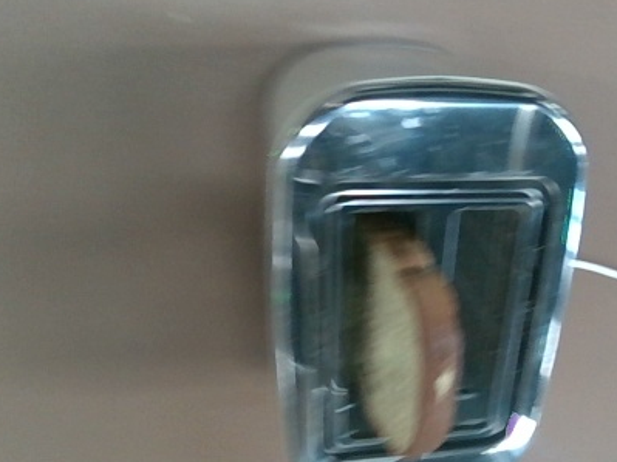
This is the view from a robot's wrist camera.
The bread @ (410, 329): how long?

roughly 10.7 cm

